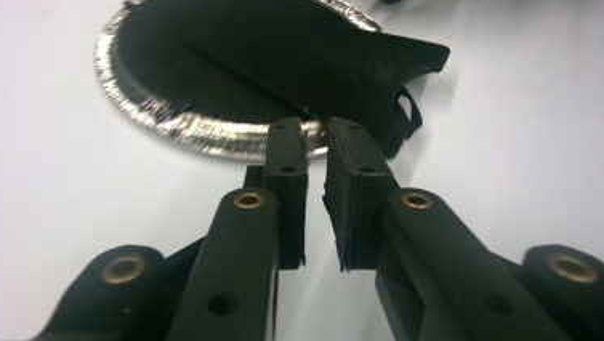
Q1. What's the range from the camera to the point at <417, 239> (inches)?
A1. It's roughly 2.6 inches from the lens.

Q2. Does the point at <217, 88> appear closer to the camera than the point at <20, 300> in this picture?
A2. No.

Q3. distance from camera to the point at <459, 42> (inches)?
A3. I'd estimate 7.5 inches.

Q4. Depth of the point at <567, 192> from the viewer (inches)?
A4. I'd estimate 5.5 inches.

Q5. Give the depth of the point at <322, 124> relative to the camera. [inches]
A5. Its depth is about 6.1 inches.

